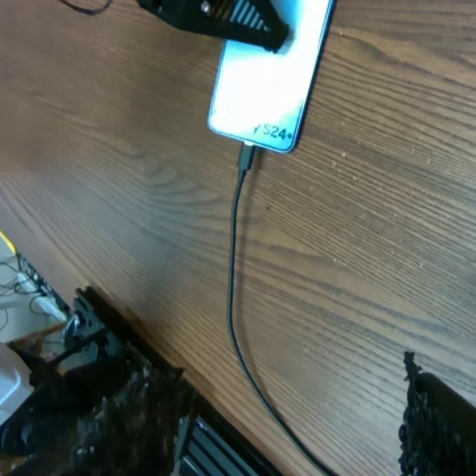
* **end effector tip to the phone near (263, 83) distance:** 0.302 metres.
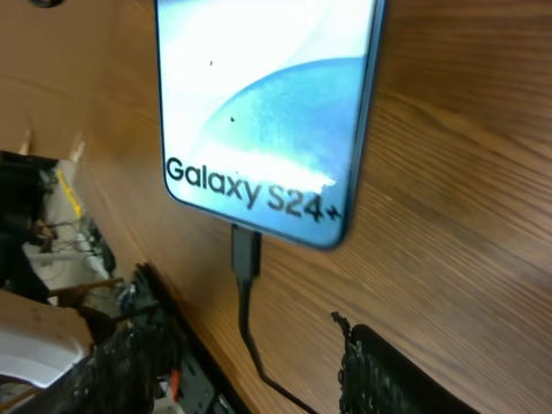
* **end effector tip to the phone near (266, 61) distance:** 0.077 metres.
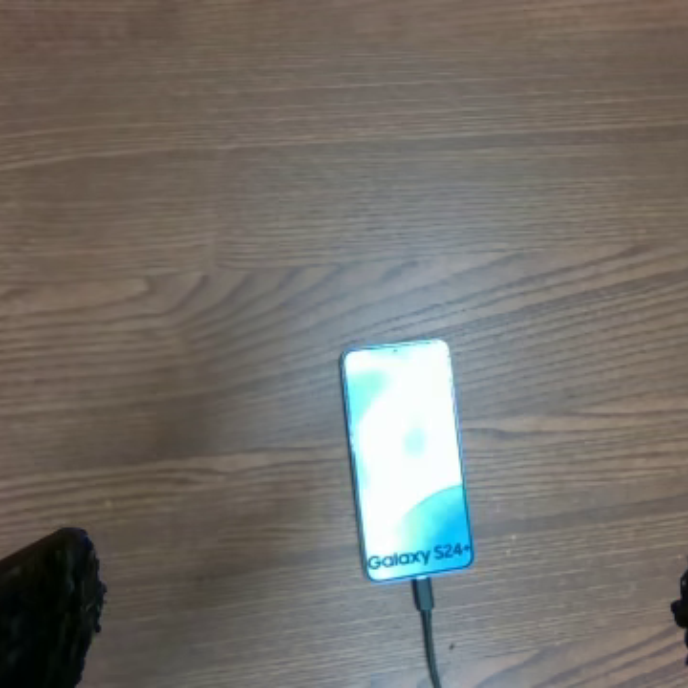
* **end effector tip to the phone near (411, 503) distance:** 0.335 metres.
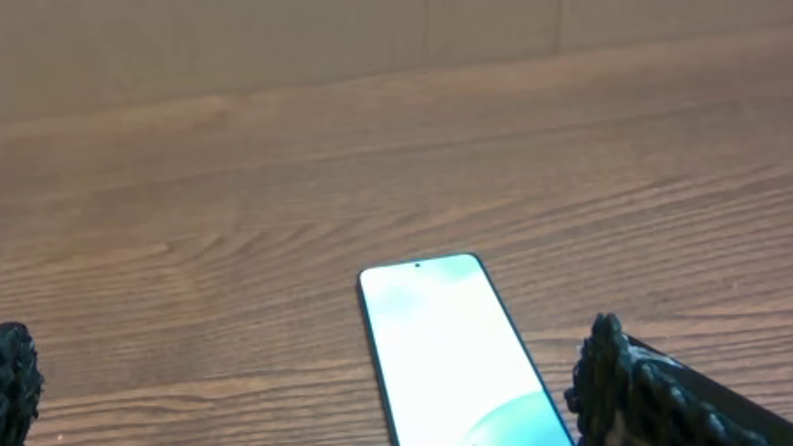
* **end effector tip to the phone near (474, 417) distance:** 0.196 metres.
